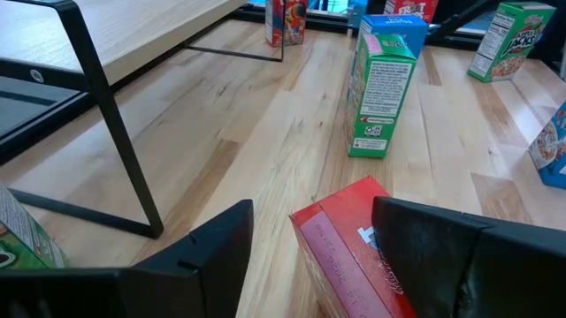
For the fingers to line up with the blue cereal box at [546, 149], the hand should shift 11.6 in to the right.
Along the tool axis, the blue cereal box at [546, 149] sits beyond the tool tip by 8.7 in.
